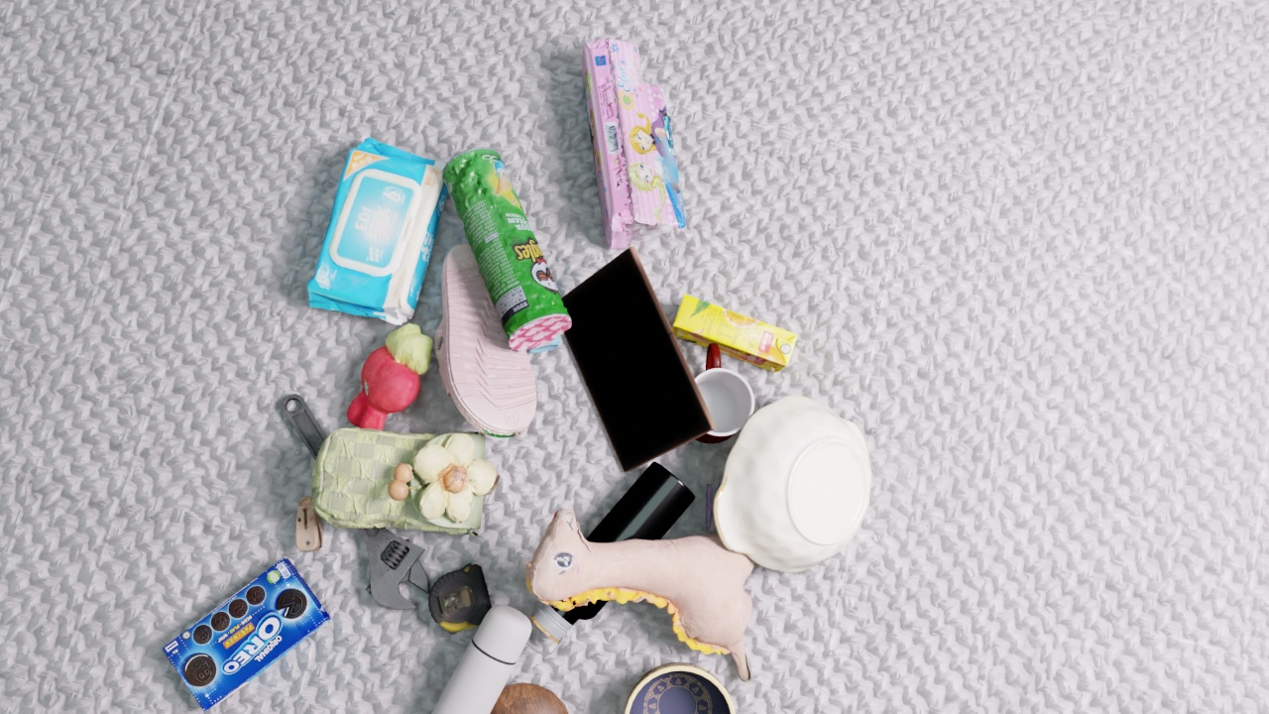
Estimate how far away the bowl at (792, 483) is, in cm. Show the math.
Edge pixels: (792, 395), (792, 571)
Real size across the view ≈ 18.5 cm
Apparent size = 571 - 395 = 176 px
Focal length ≈ 910 px
Distance = focal length · real size / apparent size = 910 · 18.5 / 176 = 95.7 cm
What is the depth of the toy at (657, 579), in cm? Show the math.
Edge pixels: (541, 537), (749, 617)
Real size across the view ≈ 22.5 cm
Apparent size = √((749 - 541)² + (617 - 537)²) = 223 px
Distance = focal length · real size / apparent size = 910 · 22.5 / 223 = 91.8 cm
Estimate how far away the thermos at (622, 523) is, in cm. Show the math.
Edge pixels: (677, 476), (543, 632)
Real size across the view ≈ 21.8 cm
Apparent size = √((677 - 543)² + (632 - 476)²) = 206 px
Distance = focal length · real size / apparent size = 910 · 21.8 / 206 = 96.3 cm
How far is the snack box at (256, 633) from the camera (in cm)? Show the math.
Edge pixels: (183, 683), (310, 589)
Real size across the view ≈ 16.6 cm
Apparent size = √((310 - 183)² + (683 - 589)²) = 158 px
Distance = focal length · real size / apparent size = 910 · 16.6 / 158 = 95.6 cm
